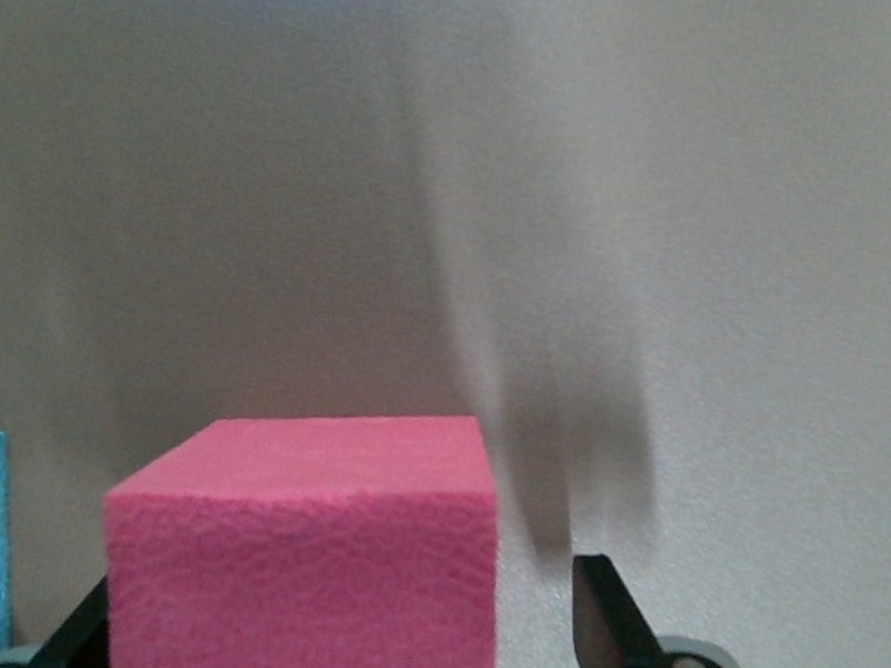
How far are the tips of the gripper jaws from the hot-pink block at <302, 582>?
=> 0.066 meters
